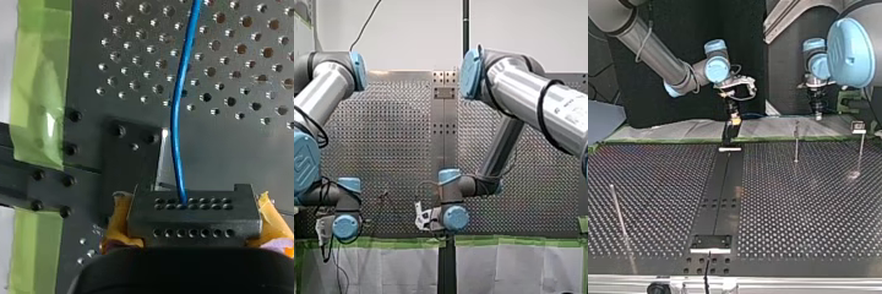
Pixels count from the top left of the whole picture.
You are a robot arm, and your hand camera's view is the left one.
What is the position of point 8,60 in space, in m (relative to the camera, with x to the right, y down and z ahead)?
(-0.120, -0.075, 0.341)

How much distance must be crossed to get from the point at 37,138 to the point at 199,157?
14.6 centimetres

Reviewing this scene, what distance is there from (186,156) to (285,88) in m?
0.094

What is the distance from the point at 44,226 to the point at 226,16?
24.7 centimetres

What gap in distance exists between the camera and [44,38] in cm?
32.8

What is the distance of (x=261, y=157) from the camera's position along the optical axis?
28.4 centimetres

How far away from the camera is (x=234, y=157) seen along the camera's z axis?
11.47 inches

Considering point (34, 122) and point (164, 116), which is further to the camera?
point (34, 122)

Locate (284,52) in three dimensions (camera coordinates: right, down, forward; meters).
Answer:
(0.102, -0.070, 0.266)

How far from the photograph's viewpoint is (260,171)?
28.6 centimetres

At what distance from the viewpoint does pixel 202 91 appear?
0.291 metres

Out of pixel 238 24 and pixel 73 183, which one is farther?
pixel 73 183

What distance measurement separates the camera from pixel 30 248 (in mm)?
369

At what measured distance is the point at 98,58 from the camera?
0.315 m

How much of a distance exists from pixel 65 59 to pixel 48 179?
0.109 metres

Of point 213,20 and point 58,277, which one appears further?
point 58,277

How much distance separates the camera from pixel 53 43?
1.069ft
